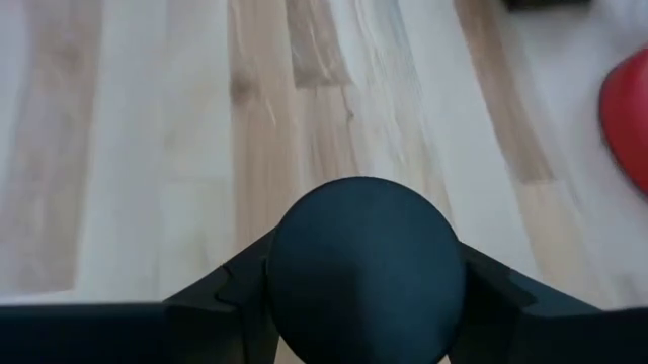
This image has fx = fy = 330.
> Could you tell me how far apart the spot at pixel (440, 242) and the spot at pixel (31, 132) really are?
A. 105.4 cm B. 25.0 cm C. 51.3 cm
B. 25.0 cm
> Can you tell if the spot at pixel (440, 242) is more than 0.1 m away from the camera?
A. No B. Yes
A. No
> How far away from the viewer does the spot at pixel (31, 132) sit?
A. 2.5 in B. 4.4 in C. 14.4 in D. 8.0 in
D. 8.0 in
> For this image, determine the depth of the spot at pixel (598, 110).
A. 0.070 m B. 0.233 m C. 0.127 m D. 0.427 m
B. 0.233 m
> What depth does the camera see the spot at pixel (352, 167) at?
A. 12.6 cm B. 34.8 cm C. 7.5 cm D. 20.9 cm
D. 20.9 cm
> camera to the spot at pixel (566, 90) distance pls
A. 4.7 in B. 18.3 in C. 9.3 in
C. 9.3 in
